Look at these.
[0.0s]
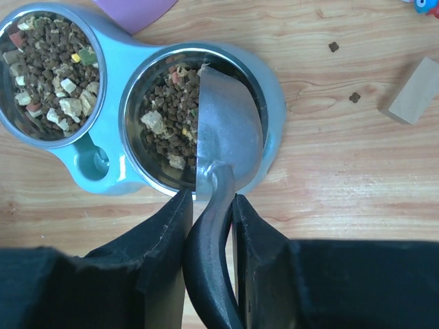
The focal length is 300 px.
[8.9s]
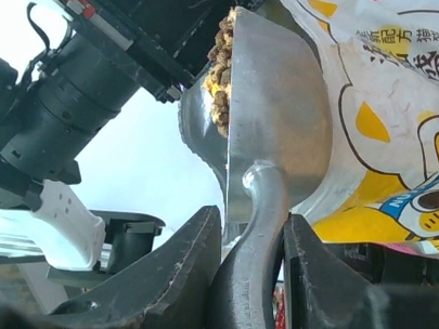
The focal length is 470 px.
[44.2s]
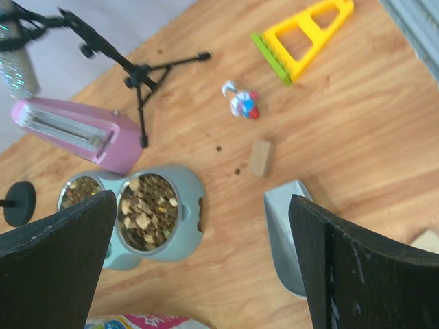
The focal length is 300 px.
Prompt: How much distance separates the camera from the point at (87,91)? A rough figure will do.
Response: Maybe 65 centimeters.

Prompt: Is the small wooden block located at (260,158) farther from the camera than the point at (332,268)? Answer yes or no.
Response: yes

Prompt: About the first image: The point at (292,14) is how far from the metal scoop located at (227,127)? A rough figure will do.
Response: Estimated: 18 centimeters.

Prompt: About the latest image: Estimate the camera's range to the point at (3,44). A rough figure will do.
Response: About 34 centimeters from the camera.

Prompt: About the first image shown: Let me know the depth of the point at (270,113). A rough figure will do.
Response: Around 24 centimeters.

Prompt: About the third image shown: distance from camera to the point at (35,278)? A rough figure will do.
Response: Estimated at 8 centimeters.

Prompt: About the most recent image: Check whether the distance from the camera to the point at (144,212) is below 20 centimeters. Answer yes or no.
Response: no

